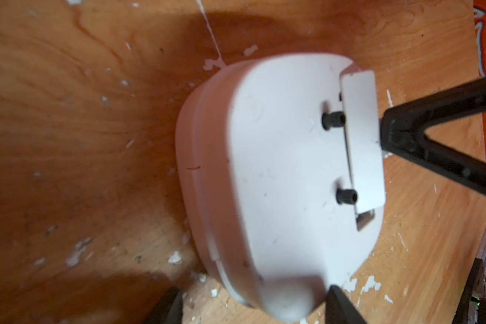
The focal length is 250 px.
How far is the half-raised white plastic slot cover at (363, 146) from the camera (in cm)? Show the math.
Real span ~ 5.7 cm
Endpoints: (356, 71), (369, 210)
Apparent span = sqrt((369 - 356)**2 + (210 - 71)**2) = 140 px
Depth = focal length * real span / apparent span = 250 * 5.7 / 140 = 10.2 cm
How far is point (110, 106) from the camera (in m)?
0.08
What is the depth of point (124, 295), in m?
0.09
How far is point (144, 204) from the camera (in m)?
0.09
